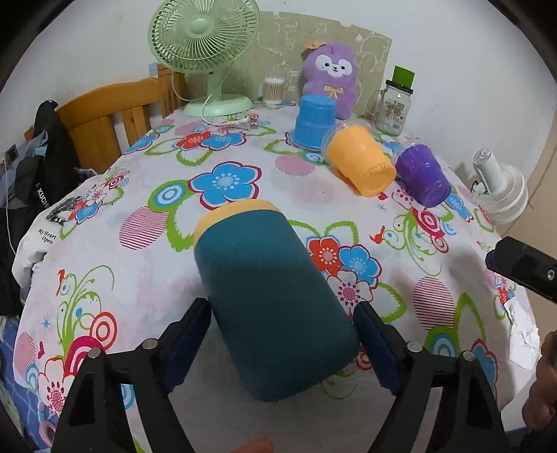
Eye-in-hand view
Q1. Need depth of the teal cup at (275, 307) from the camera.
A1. 3.5in

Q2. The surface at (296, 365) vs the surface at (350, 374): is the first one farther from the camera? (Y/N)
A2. N

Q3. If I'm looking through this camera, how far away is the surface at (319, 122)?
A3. 10.6in

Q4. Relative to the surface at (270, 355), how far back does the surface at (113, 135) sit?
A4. 17.3in

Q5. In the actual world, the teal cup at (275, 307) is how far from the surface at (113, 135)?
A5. 33.1in

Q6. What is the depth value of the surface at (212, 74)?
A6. 14.2in

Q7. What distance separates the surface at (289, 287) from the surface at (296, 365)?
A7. 1.4in

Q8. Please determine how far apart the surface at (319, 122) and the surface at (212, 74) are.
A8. 12.4in

